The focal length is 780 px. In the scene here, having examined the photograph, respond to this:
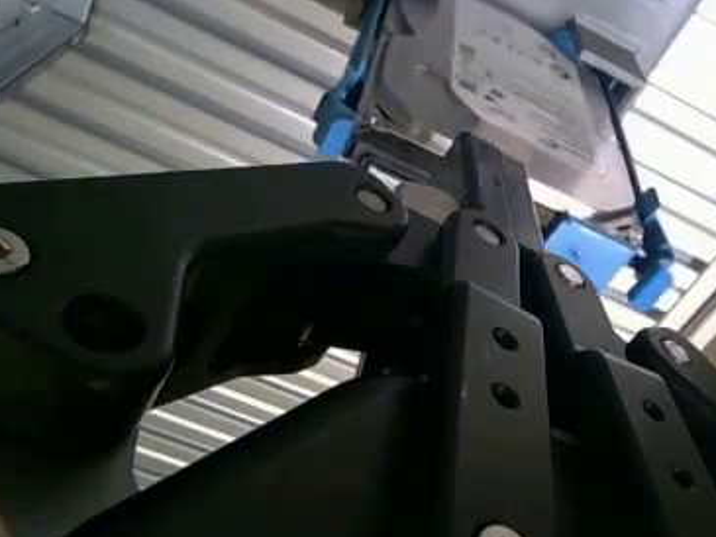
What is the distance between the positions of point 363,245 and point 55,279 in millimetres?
40

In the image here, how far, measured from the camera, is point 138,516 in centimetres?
6.4

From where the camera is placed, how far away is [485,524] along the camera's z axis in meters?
0.065

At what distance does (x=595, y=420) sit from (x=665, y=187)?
13.00 inches

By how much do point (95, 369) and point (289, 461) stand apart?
0.019 metres

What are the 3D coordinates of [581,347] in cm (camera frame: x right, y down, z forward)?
(3.0, 1.1, 10.3)

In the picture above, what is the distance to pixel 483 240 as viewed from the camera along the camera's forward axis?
11.3cm

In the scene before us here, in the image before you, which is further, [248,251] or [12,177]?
[12,177]

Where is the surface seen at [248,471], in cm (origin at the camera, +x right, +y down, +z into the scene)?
(-0.9, 1.8, 7.1)

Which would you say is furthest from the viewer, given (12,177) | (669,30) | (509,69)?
(12,177)

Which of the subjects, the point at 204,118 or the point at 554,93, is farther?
the point at 204,118

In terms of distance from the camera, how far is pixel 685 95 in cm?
35.5

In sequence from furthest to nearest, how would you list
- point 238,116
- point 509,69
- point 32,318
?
point 238,116
point 509,69
point 32,318

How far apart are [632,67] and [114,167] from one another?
0.874ft

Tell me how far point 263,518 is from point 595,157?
21.7 centimetres

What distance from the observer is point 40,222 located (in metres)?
0.081

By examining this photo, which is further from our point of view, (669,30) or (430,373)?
(669,30)

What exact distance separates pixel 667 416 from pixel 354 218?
0.046 meters

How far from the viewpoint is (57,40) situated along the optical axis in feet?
1.127

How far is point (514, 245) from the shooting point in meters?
0.117

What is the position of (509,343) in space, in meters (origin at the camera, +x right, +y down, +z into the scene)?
(0.018, 0.009, 0.093)

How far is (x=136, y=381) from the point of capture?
71mm

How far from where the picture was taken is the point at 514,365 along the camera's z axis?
8.7 cm
